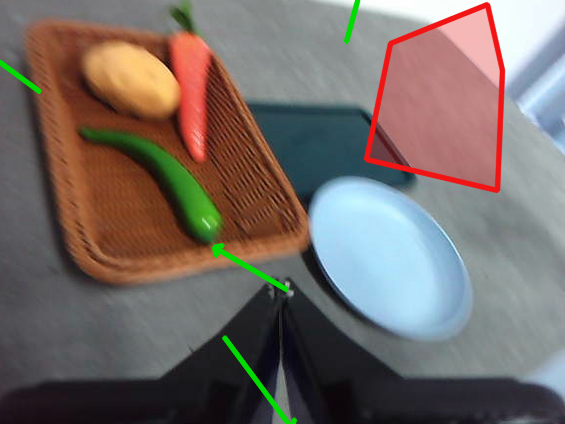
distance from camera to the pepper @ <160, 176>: 40.1 centimetres
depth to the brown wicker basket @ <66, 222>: 30.1 centimetres
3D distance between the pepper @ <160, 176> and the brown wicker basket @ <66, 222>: 11.3 centimetres
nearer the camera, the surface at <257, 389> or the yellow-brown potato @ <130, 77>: the surface at <257, 389>
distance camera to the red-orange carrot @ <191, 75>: 45.8 centimetres
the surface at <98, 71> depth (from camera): 42.1 centimetres
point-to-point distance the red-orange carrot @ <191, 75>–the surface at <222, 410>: 43.7 centimetres
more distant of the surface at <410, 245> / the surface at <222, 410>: the surface at <410, 245>
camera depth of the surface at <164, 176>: 39.8 centimetres
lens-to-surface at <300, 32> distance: 76.8 centimetres
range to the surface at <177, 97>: 45.0 centimetres
